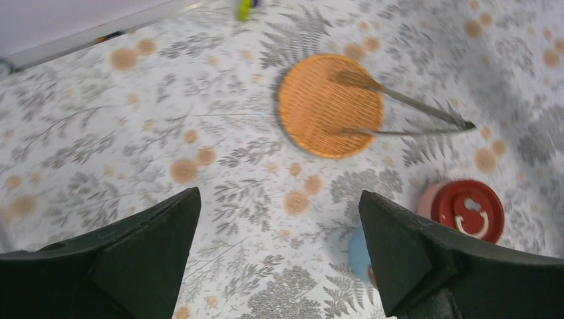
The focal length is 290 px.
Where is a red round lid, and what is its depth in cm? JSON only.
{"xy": [467, 209], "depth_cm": 44.0}
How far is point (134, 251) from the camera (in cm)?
8.6
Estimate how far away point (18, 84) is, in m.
0.421
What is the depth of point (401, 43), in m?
0.532
